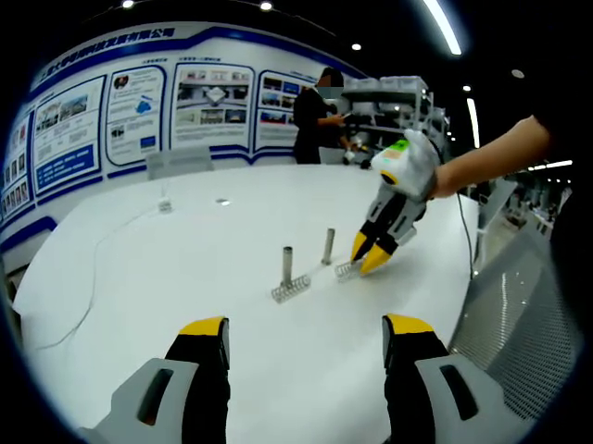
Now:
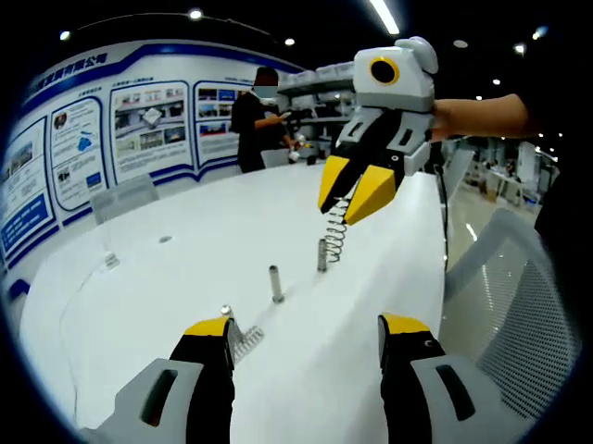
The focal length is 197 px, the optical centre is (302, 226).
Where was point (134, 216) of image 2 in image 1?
[189, 179]
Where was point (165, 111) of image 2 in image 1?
[229, 92]
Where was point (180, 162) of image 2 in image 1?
[236, 142]
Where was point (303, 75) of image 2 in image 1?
[367, 82]
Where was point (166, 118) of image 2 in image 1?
[229, 99]
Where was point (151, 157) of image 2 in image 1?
[209, 132]
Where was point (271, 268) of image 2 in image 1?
[328, 231]
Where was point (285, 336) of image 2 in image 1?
[327, 290]
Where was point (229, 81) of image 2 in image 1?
[294, 75]
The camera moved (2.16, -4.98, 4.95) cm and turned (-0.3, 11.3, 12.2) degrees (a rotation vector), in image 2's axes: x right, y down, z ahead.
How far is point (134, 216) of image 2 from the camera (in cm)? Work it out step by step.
Same point in image 1: (189, 179)
Lens distortion: too large to triangulate
Depth ≈ 62.5 cm
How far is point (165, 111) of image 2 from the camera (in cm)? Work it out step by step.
Same point in image 1: (229, 92)
Lens distortion: too large to triangulate
Depth ≈ 144.0 cm
